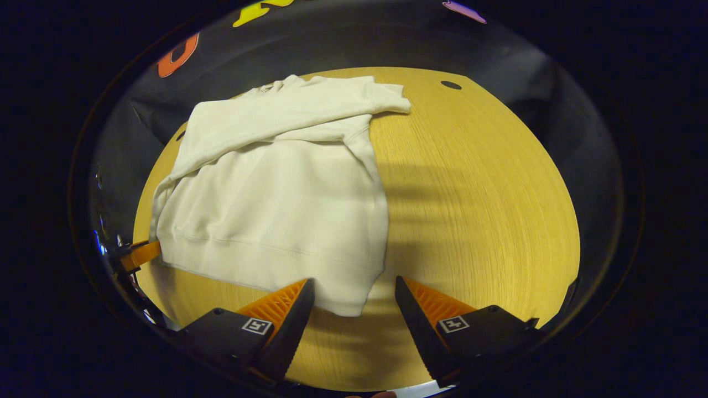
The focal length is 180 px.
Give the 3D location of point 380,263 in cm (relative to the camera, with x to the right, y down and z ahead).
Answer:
(2.3, 6.1, 14.9)

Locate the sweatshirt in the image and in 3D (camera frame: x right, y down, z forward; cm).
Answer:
[276,204], at (-8.2, 0.1, 17.3)

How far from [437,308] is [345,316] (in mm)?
84

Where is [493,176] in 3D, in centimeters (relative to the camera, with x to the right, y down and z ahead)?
(18.9, -4.2, 18.5)

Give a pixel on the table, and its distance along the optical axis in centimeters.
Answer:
(482, 210), 16.7 centimeters

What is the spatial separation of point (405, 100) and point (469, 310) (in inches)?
12.68

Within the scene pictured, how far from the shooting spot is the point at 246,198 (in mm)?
174

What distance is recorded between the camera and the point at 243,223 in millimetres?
163

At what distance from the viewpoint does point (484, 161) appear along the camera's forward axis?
198 mm

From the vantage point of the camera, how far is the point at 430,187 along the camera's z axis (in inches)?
7.32

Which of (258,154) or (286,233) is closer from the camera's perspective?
(286,233)

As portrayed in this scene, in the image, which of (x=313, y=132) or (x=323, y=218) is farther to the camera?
(x=313, y=132)

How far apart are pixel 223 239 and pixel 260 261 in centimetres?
5.7

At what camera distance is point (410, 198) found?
182 mm

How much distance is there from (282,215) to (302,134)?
0.451ft

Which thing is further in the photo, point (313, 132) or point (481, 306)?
point (313, 132)

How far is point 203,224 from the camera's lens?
0.539 ft

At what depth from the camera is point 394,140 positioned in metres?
0.225

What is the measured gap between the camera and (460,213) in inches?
6.60
